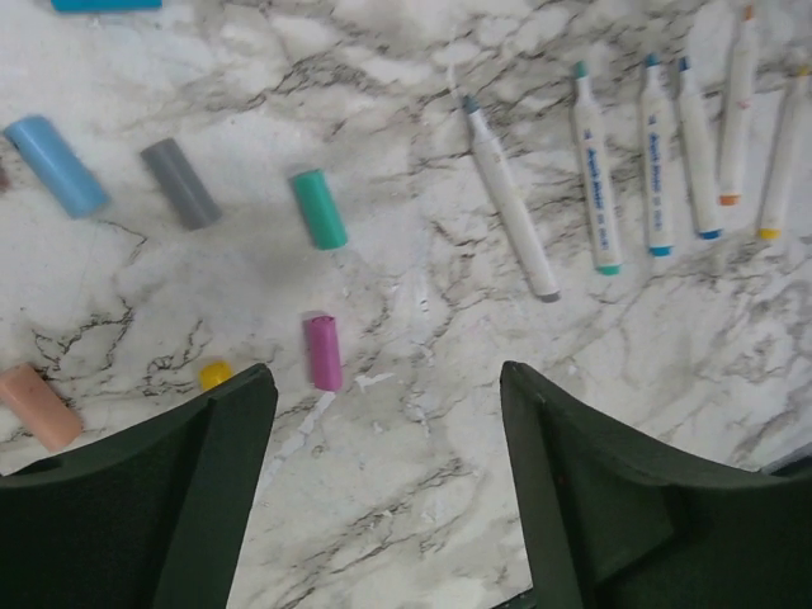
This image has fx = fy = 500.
For the fingers to line up with the yellow cap at <207, 374>, the hand should shift 7.2 cm left.
The magenta cap at <320, 329> lies roughly 6.7 cm from the fingertips.
The TCP must translate sideways to align with the grey cap at <198, 212>, by 6.7 cm left.
To bring the tool in line with the teal cap at <311, 189>, nudge it left.
Measured left/right from the fingertips, the blue cap at <41, 145> sits 10.4 cm left.
